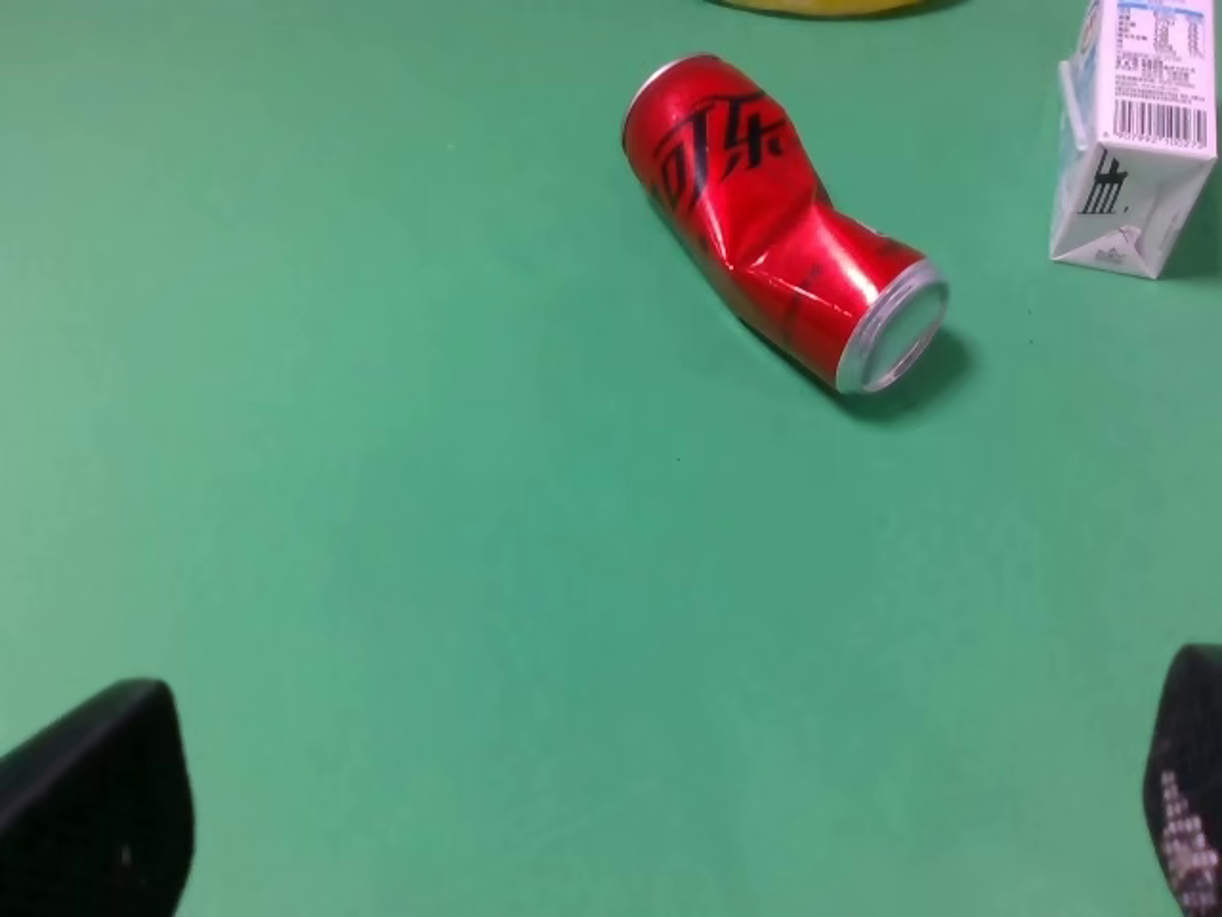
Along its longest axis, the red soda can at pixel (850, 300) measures 150 millimeters.
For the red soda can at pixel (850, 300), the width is 51 millimeters.
